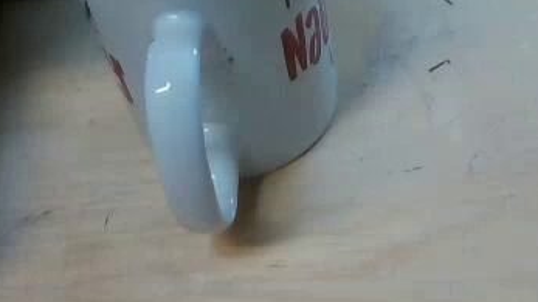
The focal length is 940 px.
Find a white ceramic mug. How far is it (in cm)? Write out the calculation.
Position in the image: (242, 48)
Edge pixels: (105, 53), (327, 21)
Apparent size = √((327 − 105)² + (53 − 21)²) = 224 px
Real size ≈ 7.6 cm
Depth = focal length × real size ÷ apparent size = 940 × 7.6 ÷ 224 = 31.9 cm
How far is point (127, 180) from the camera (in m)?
0.359
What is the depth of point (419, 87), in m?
0.366
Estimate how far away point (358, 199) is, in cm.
34.0
